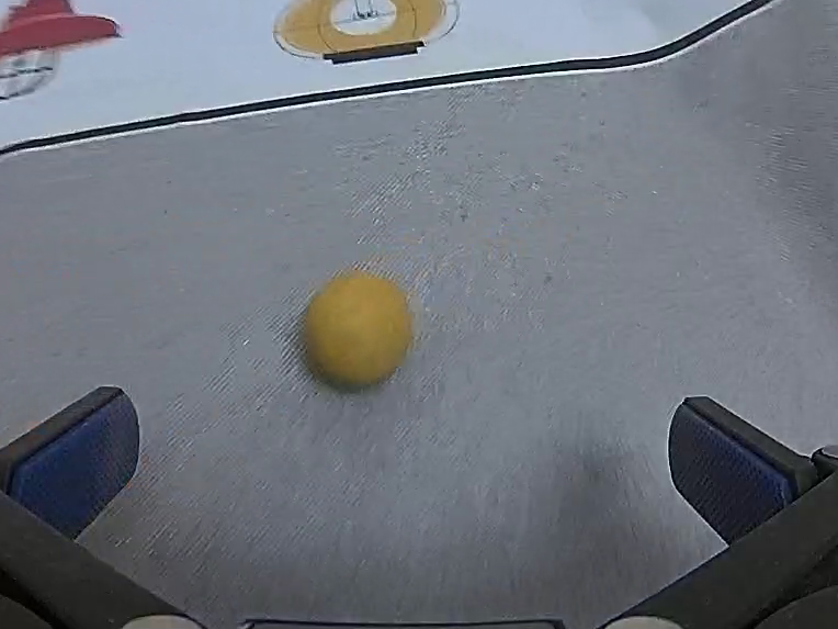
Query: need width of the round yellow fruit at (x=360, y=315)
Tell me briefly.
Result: To grasp the round yellow fruit at (x=360, y=315), the gripper must open about 2.6 cm.
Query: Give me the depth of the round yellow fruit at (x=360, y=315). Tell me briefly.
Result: The camera is separated from the round yellow fruit at (x=360, y=315) by 19.0 cm.
